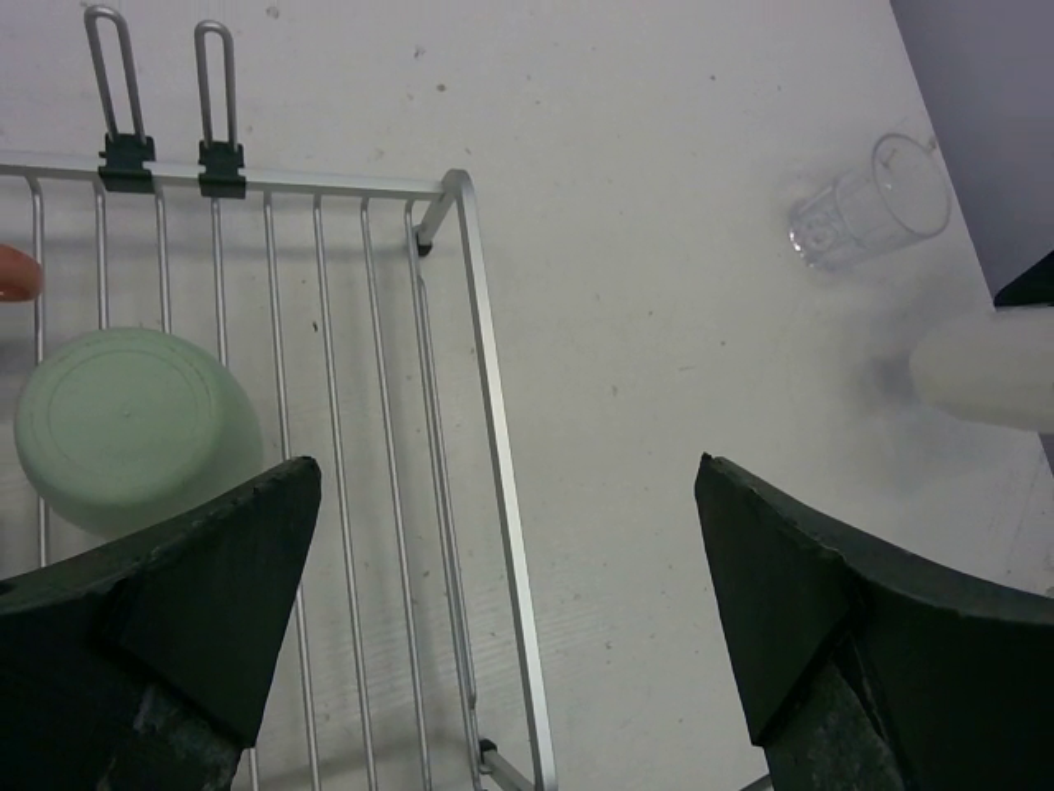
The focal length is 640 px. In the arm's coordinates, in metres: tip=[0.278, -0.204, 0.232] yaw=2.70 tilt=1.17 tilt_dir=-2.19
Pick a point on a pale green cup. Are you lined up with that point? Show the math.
Pale green cup: at (134, 425)
Where the gripper would land if lowered straight down: (354, 556)
Gap right in the picture ≈ -0.086 m
Gap up in the picture ≈ 0.026 m
Picture right, in the arm's axes = (cos(yaw), sin(yaw)) = (cos(2.70), sin(2.70)) = (-0.904, 0.427)
Picture up, in the arm's axes = (-sin(yaw), cos(yaw)) = (-0.427, -0.904)
Move = gap right · picture right + gap up · picture up = -0.086 · (-0.904, 0.427) + 0.026 · (-0.427, -0.904) = (0.067, -0.060) m
New position = tip + move = (0.278, -0.204) + (0.067, -0.060) = (0.345, -0.264) m
Distance to move = √(0.067² + (-0.060)²) = 0.090 m
Lined up (within 0.02 m)? 0.090 ≥ 0.02, so no
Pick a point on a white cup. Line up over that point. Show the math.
White cup: at (988, 373)
Where the gripper would land if lowered straight down: (354, 556)
Gap right in the picture ≈ 0.376 m
Gap up in the picture ≈ 0.119 m
Picture right, in the arm's axes = (cos(yaw), sin(yaw)) = (cos(2.70), sin(2.70)) = (-0.904, 0.427)
Picture up, in the arm's axes = (-sin(yaw), cos(yaw)) = (-0.427, -0.904)
Move = gap right · picture right + gap up · picture up = 0.376 · (-0.904, 0.427) + 0.119 · (-0.427, -0.904) = (-0.391, 0.053) m
New position = tip + move = (0.278, -0.204) + (-0.391, 0.053) = (-0.113, -0.151) m
Distance to move = √((-0.391)² + 0.053²) = 0.395 m
Lined up already (within 0.02 m)? 0.395 ≥ 0.02, so no
